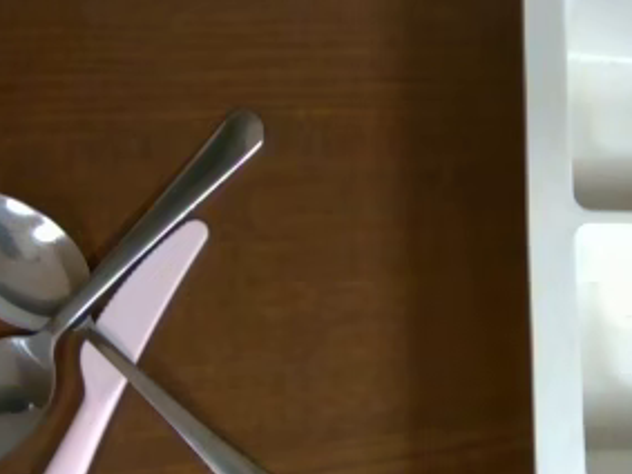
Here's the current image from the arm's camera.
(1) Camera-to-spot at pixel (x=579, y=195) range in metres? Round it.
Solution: 0.31 m
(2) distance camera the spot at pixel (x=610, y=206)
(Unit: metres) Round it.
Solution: 0.31 m
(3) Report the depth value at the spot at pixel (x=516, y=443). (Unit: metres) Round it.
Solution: 0.29 m
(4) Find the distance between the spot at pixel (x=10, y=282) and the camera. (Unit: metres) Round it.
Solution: 0.30 m
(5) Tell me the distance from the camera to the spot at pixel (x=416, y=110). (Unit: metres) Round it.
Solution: 0.33 m
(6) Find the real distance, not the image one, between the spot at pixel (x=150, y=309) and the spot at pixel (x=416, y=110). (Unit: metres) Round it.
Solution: 0.14 m
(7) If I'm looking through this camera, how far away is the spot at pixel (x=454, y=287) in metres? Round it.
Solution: 0.31 m
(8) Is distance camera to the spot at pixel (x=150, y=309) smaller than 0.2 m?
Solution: No
